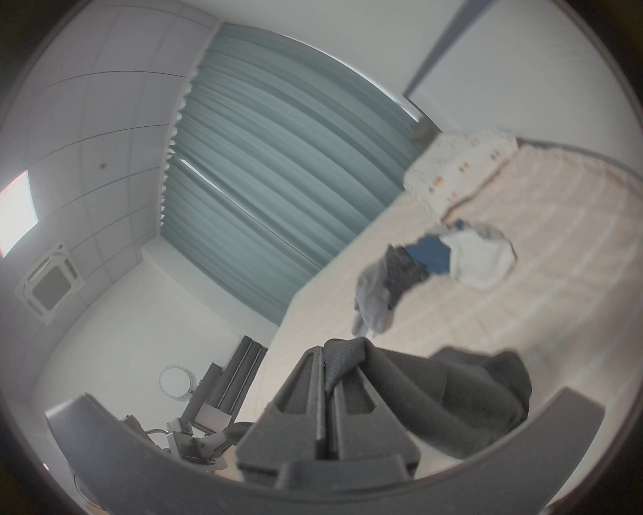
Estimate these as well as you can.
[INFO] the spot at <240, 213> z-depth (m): 1.87
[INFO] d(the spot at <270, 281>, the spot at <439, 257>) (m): 2.24
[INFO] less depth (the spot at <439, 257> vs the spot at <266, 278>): spot at <439, 257>
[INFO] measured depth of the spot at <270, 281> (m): 2.37
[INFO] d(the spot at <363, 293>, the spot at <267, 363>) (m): 1.06
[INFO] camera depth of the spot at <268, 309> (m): 2.77
